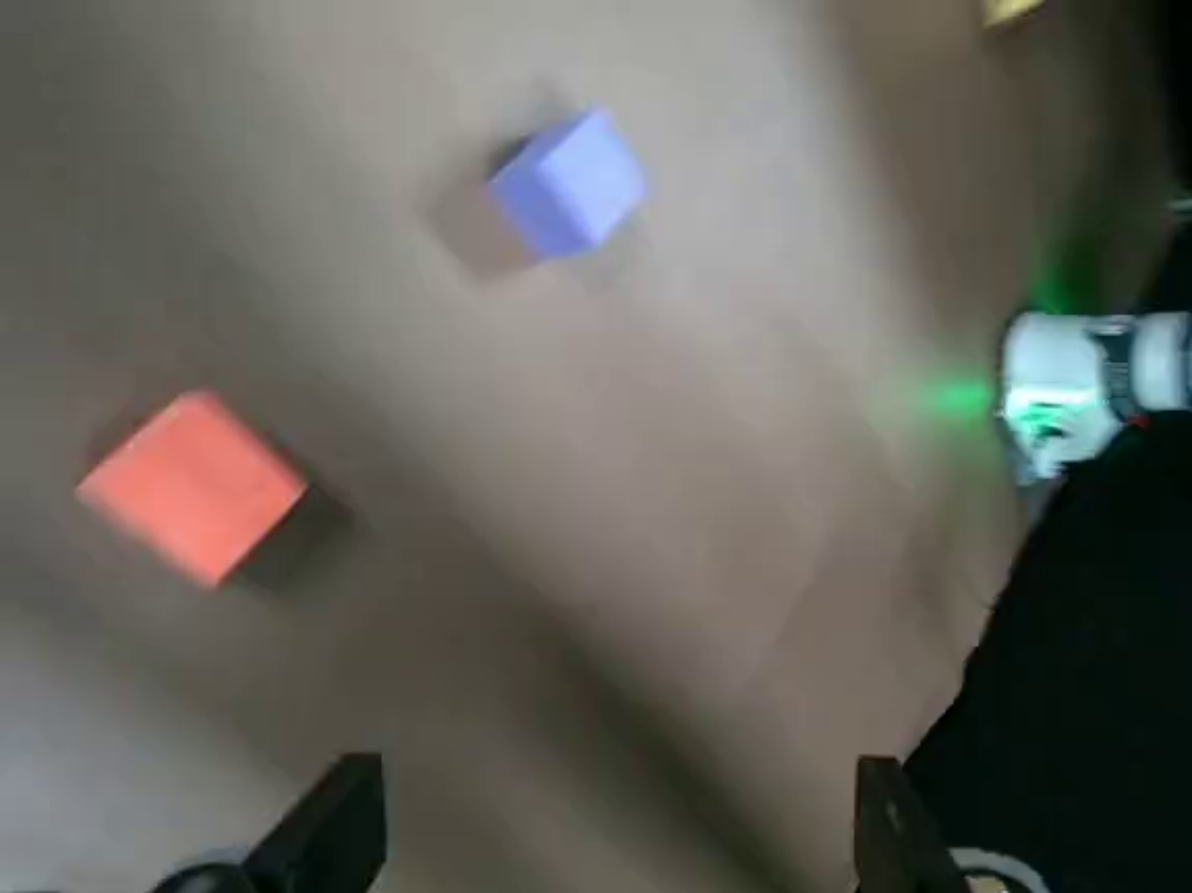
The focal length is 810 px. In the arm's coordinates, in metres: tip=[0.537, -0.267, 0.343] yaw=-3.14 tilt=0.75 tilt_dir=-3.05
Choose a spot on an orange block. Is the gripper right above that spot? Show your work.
Orange block: at (193, 483)
Going straight down, the gripper lands at: (201, 576)
Error right in the picture ≈ -0.014 m
Error up in the picture ≈ 0.050 m
Picture right, in the arm's axes = (cos(yaw), sin(yaw)) = (cos(-3.14), sin(-3.14)) = (-1.000, -0.002)
Picture up, in the arm's axes = (-sin(yaw), cos(yaw)) = (0.002, -1.000)
Move = error right × picture right + error up × picture up = -0.014 × (-1.000, -0.002) + 0.050 × (0.002, -1.000) = (0.014, -0.050) m
Target = tip + move = (0.537, -0.267) + (0.014, -0.050) = (0.551, -0.317) m
Distance to move = √(0.014² + (-0.050)²) = 0.052 m
Lined up (within 0.02 m)? 0.052 ≥ 0.02, so no
